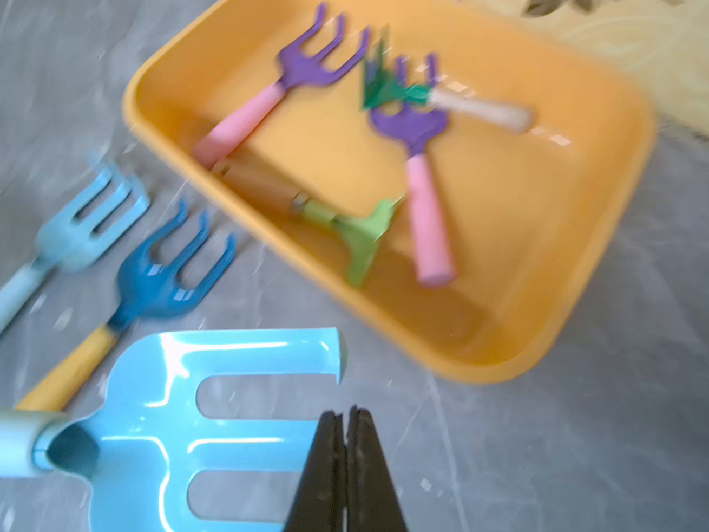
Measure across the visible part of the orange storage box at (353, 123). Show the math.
Real size ≈ 35.7 cm
Edges: (186, 28), (597, 262)
Apparent size = sqrt((597 - 186)^2 + (262 - 28)^2) = 473 px
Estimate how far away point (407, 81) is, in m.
0.37
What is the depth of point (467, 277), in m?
0.29
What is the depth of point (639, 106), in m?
0.25
